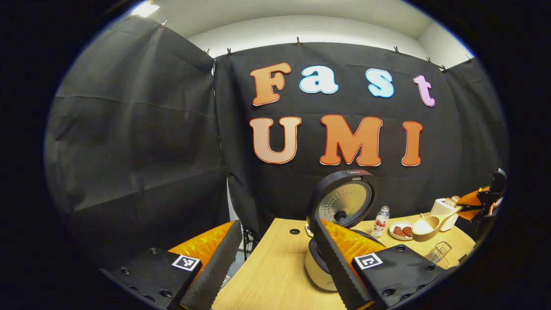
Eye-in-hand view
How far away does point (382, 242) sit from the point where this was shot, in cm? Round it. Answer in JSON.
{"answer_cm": 50}
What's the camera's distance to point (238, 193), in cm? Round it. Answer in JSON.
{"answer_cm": 106}
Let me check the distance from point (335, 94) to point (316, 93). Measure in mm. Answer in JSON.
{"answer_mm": 114}
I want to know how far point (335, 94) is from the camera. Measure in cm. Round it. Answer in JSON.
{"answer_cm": 80}
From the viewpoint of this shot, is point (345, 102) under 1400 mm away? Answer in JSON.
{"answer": true}
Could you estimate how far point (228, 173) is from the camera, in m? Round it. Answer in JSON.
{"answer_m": 1.04}
